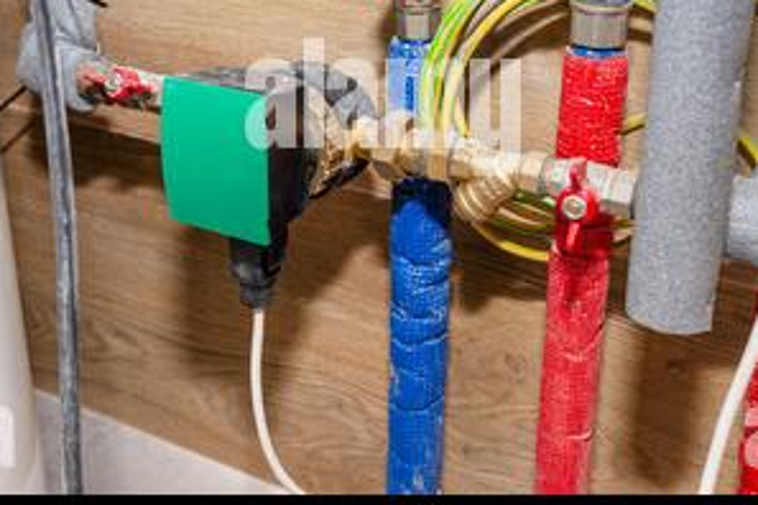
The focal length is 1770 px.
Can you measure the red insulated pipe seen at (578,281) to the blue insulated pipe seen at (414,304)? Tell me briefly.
Somewhere around 0.4 feet.

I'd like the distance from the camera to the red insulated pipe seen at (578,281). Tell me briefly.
3.8 feet, roughly.

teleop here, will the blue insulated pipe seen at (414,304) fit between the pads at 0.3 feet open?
yes

